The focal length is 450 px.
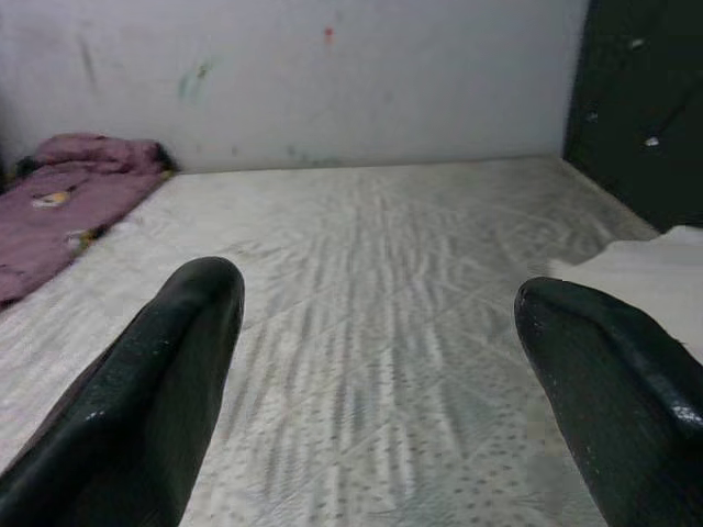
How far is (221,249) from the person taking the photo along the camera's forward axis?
3.228 feet

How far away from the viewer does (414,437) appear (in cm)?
53.7

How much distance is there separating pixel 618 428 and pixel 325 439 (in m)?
0.515

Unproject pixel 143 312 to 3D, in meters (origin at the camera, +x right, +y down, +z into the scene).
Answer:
(-0.035, 0.008, 0.075)

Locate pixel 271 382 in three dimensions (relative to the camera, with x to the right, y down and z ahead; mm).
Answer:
(-114, 170, 630)

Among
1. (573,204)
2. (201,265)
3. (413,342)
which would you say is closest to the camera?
(201,265)

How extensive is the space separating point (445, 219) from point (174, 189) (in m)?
0.821

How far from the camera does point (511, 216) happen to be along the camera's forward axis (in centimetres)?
103.8

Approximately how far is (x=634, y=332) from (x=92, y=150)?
1.603 m

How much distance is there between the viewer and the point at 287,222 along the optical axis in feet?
3.570

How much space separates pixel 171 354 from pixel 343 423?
0.529 m

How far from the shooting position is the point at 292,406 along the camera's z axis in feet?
1.930

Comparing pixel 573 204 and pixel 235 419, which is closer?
pixel 235 419

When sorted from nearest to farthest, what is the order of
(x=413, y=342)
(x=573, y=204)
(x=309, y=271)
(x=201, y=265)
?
(x=201, y=265) → (x=413, y=342) → (x=309, y=271) → (x=573, y=204)

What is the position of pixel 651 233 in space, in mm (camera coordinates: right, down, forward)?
(624, -60, 921)

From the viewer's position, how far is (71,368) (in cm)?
68.5

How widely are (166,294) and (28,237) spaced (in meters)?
1.215

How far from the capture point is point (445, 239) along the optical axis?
963mm

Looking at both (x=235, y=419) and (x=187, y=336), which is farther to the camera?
(x=235, y=419)

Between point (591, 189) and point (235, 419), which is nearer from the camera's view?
point (235, 419)

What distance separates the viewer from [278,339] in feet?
2.322

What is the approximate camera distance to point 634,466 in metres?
0.065

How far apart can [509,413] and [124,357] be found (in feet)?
1.893
